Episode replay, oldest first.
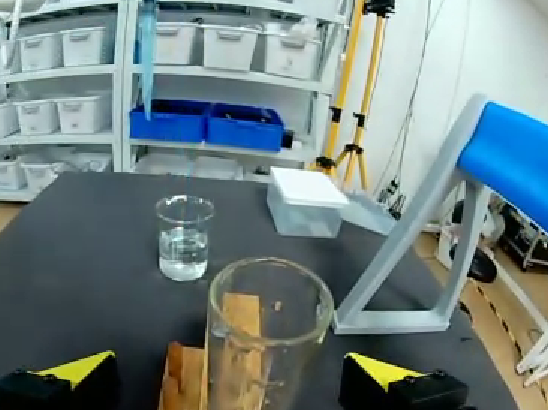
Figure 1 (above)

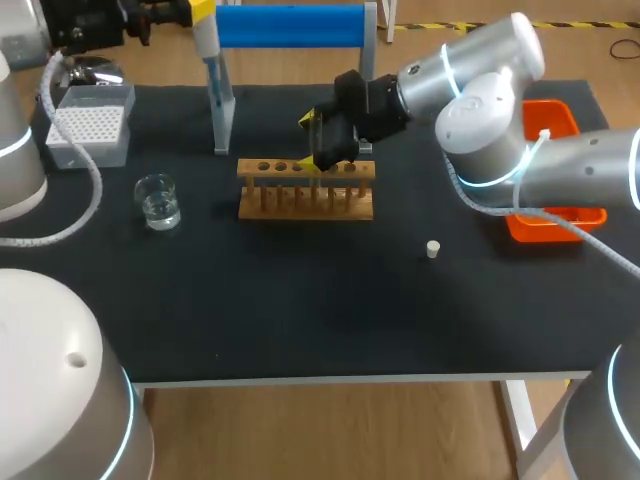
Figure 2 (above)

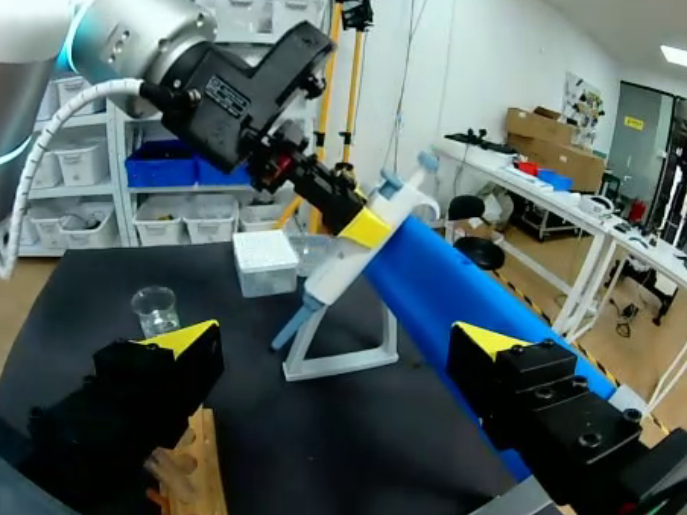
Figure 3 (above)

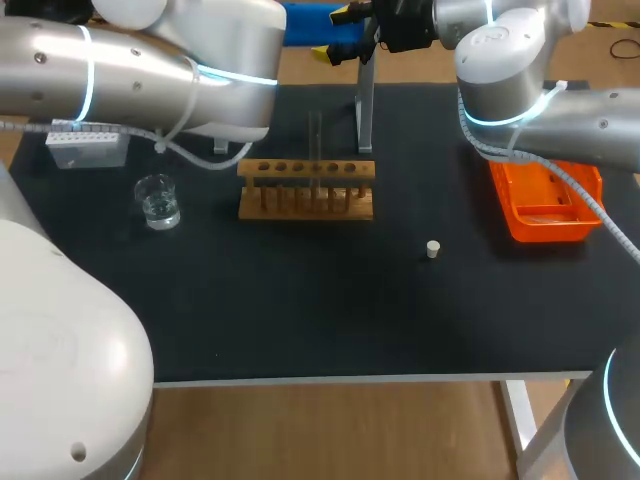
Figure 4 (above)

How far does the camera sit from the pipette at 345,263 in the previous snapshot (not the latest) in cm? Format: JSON {"answer_cm": 25.3}
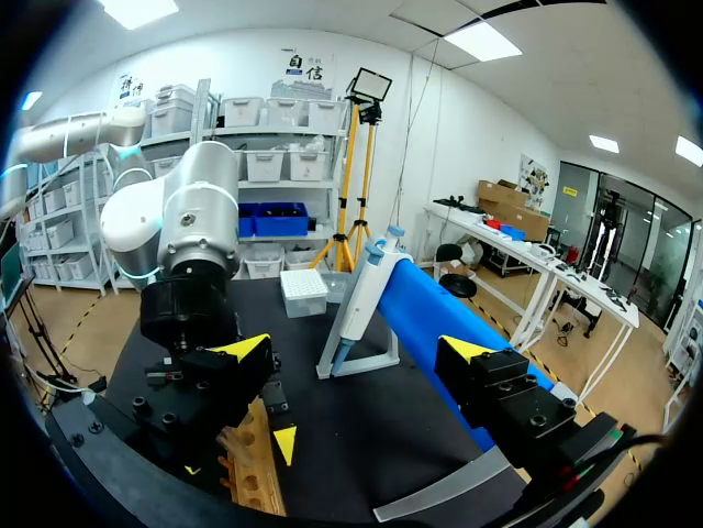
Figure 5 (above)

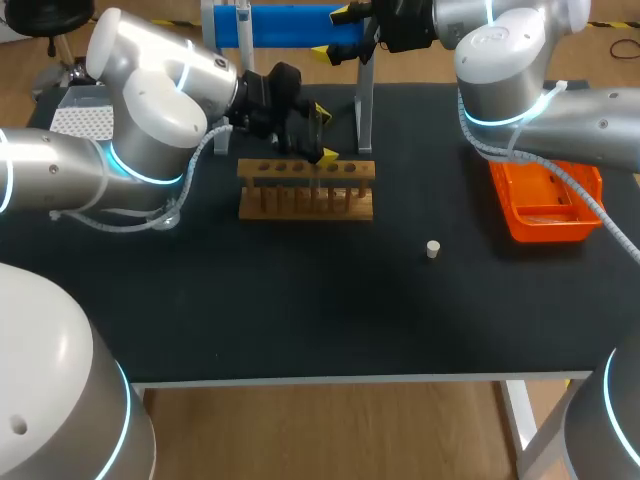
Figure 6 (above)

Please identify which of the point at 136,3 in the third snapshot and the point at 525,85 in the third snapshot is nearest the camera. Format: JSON {"answer": "point at 136,3 in the third snapshot"}
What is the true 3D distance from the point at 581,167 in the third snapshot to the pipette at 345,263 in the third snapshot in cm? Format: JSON {"answer_cm": 321.4}
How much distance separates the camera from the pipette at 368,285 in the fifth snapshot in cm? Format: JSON {"answer_cm": 24.8}
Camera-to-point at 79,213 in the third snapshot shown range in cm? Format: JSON {"answer_cm": 159.7}
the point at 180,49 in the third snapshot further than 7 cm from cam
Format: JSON {"answer": true}
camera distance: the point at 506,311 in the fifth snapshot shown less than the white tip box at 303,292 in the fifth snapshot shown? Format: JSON {"answer": false}
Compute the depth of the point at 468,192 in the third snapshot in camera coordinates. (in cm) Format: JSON {"answer_cm": 296.8}
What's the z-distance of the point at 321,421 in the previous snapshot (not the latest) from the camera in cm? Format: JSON {"answer_cm": 29.8}
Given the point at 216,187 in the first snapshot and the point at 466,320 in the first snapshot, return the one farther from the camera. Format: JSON {"answer": "point at 216,187 in the first snapshot"}
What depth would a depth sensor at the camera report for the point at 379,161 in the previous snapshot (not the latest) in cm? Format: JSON {"answer_cm": 232.6}
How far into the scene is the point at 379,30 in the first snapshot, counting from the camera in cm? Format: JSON {"answer_cm": 165.1}
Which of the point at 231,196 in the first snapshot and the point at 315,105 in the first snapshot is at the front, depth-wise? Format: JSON {"answer": "point at 231,196 in the first snapshot"}
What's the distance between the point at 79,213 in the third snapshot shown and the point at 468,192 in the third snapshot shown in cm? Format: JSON {"answer_cm": 333.3}
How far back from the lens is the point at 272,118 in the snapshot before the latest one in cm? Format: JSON {"answer_cm": 142.3}
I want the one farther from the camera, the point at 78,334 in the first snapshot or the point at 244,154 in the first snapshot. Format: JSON {"answer": "point at 244,154 in the first snapshot"}
